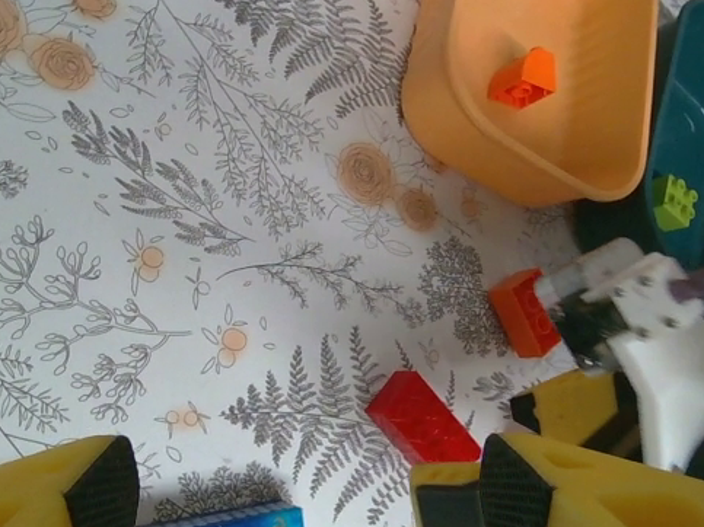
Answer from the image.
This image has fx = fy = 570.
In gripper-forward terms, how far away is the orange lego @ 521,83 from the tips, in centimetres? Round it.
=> 32 centimetres
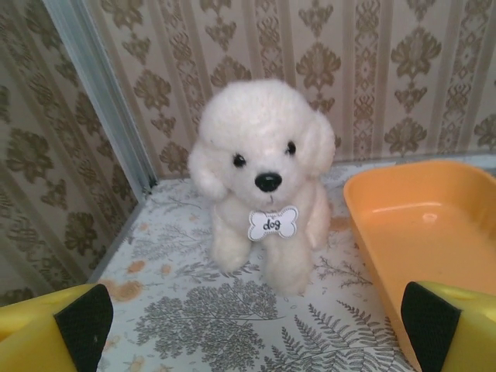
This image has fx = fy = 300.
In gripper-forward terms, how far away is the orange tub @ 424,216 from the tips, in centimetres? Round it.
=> 26 centimetres
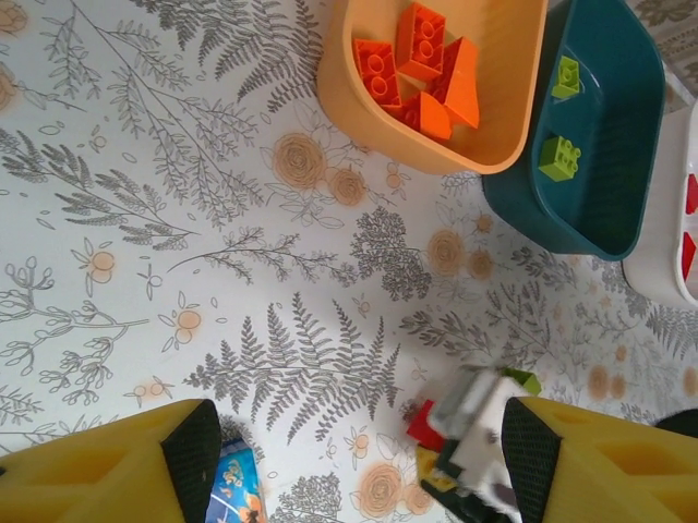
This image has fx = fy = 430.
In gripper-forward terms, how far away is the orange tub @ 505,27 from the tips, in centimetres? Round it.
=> 35 centimetres
